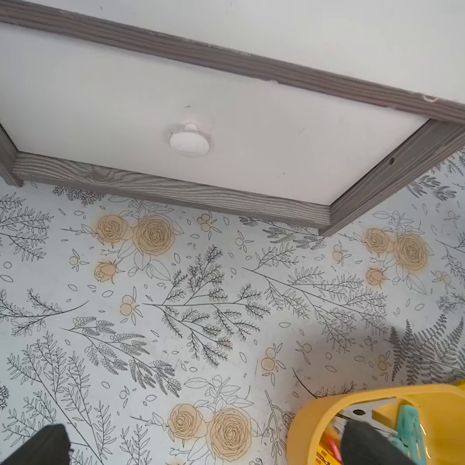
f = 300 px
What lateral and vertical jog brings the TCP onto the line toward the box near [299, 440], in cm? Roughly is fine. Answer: Right: 8 cm, then down: 13 cm.
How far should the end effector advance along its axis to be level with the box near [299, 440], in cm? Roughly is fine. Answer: 9 cm.
